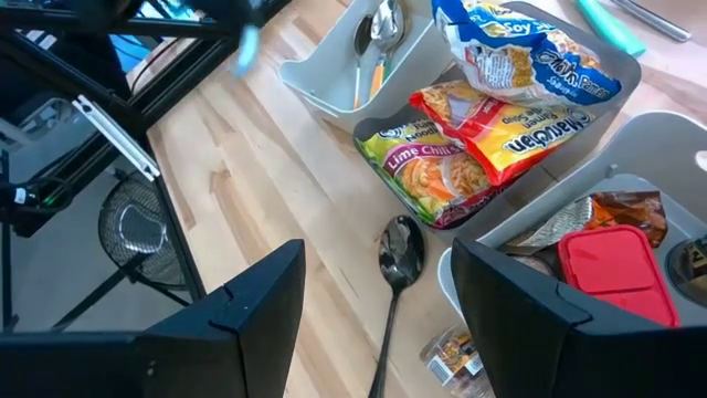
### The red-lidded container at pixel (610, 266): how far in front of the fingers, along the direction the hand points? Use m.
0.089 metres

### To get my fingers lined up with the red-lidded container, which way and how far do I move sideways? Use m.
Right: 0.145 metres

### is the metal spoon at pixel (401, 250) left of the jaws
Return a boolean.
False

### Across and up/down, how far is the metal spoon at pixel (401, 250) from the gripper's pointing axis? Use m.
Right: 0.035 metres; down: 0.106 metres

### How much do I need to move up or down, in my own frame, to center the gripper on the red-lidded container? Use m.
Down: 0.059 metres

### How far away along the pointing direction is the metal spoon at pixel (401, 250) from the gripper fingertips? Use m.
0.193 metres

